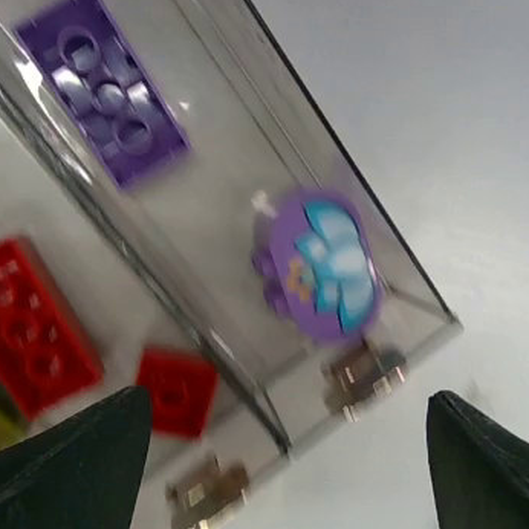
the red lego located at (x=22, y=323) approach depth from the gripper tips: 0.058 m
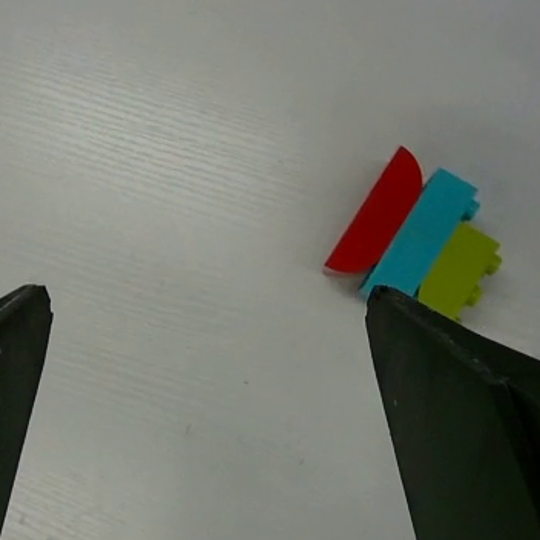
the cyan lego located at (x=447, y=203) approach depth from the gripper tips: 0.090 m
